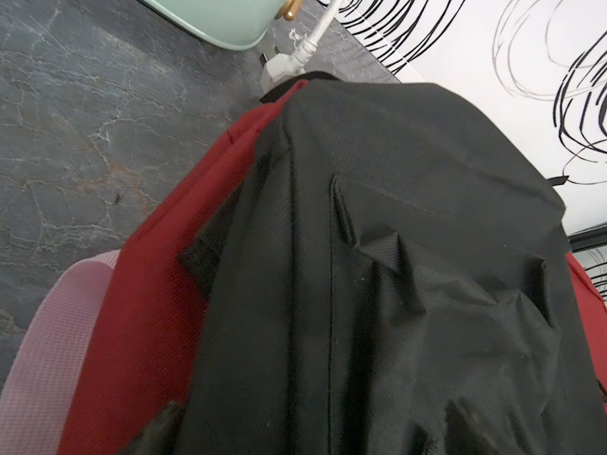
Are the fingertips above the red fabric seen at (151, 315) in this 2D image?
No.
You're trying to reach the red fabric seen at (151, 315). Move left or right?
left
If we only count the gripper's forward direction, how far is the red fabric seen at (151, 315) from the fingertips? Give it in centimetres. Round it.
Roughly 3 centimetres ahead of the tips.
